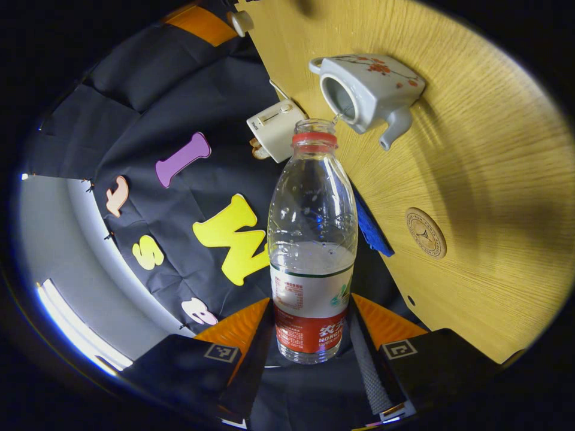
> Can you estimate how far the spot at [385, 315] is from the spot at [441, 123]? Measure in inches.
Just about 7.0 inches.
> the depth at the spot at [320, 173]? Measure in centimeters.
It's about 10.0 centimeters away.
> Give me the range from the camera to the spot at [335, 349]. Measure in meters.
0.110 meters.
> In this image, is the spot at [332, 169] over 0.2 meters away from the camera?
No.
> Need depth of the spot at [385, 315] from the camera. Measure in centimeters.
I'd say 9.1 centimeters.
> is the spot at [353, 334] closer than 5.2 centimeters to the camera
No.
